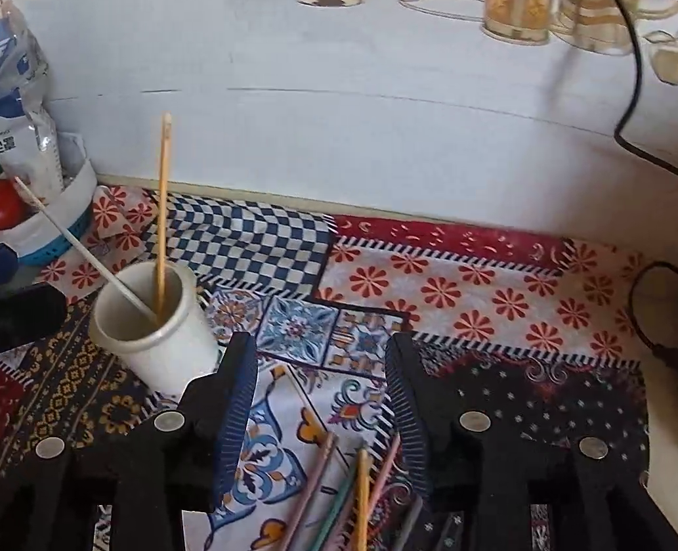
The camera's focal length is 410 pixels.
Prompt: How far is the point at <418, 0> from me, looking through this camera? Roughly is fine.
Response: 0.25 m

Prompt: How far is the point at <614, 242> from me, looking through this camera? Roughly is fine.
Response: 0.35 m

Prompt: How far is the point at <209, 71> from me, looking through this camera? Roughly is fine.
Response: 0.34 m

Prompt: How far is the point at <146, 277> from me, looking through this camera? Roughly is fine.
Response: 0.32 m

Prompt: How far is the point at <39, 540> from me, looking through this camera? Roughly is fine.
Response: 0.04 m

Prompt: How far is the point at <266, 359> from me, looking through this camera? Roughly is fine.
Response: 0.36 m

